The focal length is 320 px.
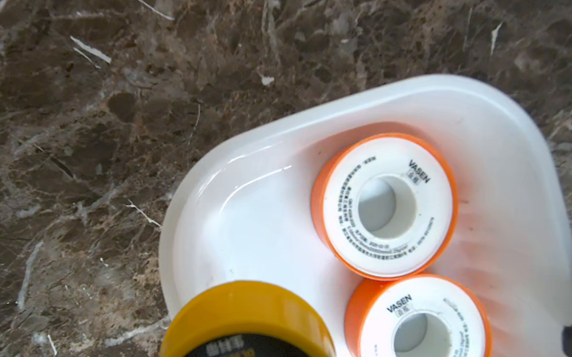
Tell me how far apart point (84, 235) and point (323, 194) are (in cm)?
14.0

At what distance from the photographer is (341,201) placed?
6.77 inches

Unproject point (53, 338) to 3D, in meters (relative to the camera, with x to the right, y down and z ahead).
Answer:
(-0.141, 0.091, 0.176)

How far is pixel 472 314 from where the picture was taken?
7.20 inches

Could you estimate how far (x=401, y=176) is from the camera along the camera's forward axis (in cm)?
17.7

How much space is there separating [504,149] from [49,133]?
9.11 inches

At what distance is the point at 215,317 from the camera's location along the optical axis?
7.8cm

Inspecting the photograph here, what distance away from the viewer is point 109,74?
0.182m

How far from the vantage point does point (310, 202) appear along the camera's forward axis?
0.629ft

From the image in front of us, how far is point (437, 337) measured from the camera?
0.185 meters

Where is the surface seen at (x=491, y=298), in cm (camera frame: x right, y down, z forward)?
(10.7, 6.0, 18.4)

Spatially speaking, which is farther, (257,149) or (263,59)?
(263,59)

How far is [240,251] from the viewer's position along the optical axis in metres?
0.189

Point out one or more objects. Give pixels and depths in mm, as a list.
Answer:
- storage box (237, 210): 189 mm

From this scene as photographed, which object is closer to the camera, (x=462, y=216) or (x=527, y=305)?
(x=527, y=305)

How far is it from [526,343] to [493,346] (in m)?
0.024

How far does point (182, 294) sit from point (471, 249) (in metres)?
0.156

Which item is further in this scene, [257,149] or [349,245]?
[349,245]
